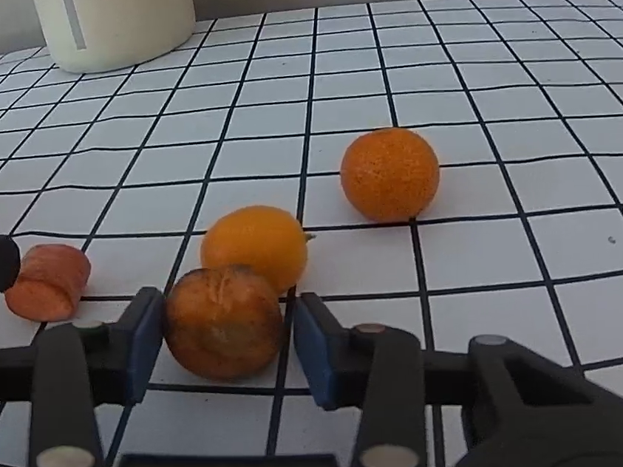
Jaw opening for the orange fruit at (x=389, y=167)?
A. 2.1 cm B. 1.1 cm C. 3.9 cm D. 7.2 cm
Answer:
C
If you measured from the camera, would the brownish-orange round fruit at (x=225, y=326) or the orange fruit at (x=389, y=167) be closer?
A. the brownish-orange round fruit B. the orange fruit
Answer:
A
